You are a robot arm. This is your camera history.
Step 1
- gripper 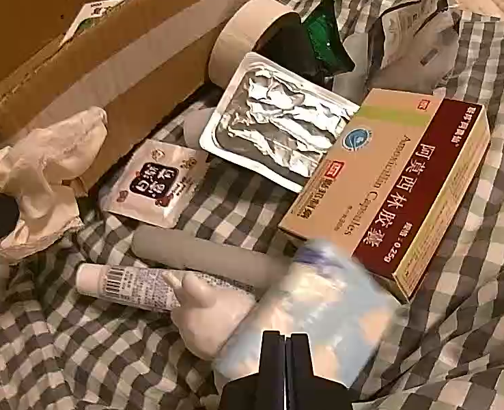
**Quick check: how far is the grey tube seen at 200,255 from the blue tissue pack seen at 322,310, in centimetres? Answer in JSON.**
{"estimate_cm": 10.0}

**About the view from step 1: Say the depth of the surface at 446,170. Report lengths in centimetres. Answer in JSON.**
{"estimate_cm": 17.9}

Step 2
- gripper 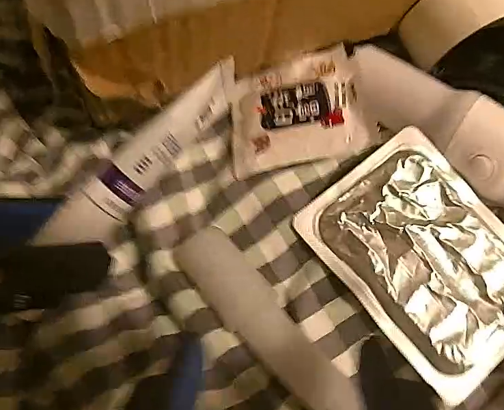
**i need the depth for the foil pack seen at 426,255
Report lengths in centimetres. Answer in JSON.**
{"estimate_cm": 14.7}

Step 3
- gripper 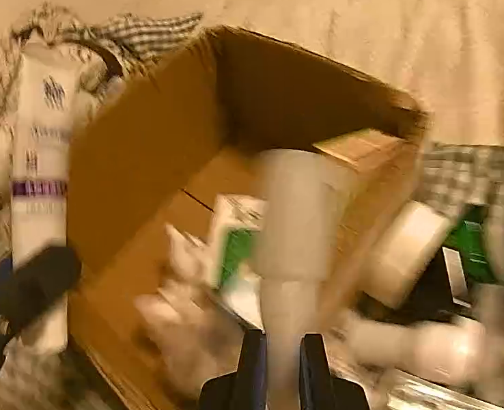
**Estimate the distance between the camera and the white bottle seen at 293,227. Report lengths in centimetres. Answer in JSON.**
{"estimate_cm": 15.2}

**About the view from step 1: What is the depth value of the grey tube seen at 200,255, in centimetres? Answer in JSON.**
{"estimate_cm": 24.1}

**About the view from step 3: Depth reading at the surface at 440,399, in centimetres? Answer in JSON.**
{"estimate_cm": 23.8}

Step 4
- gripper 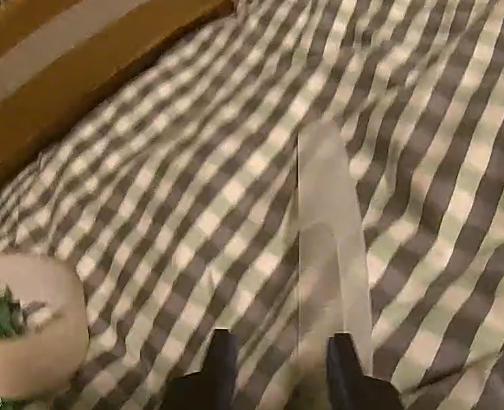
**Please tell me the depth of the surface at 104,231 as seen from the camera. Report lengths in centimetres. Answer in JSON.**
{"estimate_cm": 22.6}

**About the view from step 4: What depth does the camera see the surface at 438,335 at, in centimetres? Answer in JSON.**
{"estimate_cm": 11.6}

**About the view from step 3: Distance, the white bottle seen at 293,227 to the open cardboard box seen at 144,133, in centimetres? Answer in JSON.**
{"estimate_cm": 26.8}

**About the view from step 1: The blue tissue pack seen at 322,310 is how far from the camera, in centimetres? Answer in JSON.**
{"estimate_cm": 16.1}

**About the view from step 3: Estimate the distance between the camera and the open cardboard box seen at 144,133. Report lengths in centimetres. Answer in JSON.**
{"estimate_cm": 38.1}

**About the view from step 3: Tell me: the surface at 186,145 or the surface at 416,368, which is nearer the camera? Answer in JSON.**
{"estimate": "surface at 416,368"}

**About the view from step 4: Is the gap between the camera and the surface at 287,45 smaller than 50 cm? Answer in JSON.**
{"estimate": true}

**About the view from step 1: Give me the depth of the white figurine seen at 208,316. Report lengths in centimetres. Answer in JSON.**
{"estimate_cm": 18.4}

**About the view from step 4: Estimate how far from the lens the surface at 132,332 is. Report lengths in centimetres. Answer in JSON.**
{"estimate_cm": 19.2}

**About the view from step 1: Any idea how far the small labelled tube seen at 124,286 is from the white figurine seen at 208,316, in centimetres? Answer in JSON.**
{"estimate_cm": 7.1}

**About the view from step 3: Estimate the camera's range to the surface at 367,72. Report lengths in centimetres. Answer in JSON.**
{"estimate_cm": 52.3}

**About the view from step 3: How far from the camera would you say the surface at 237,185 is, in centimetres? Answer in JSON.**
{"estimate_cm": 44.2}

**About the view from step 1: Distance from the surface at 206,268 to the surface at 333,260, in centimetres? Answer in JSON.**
{"estimate_cm": 8.9}

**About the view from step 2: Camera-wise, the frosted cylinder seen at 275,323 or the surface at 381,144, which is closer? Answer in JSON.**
{"estimate": "frosted cylinder seen at 275,323"}

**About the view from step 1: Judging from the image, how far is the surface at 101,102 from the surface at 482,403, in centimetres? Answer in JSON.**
{"estimate_cm": 24.4}

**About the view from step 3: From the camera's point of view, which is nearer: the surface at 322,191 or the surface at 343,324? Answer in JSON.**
{"estimate": "surface at 322,191"}

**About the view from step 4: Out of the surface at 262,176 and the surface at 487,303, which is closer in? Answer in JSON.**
{"estimate": "surface at 487,303"}

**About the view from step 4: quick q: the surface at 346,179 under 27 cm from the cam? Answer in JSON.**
{"estimate": true}

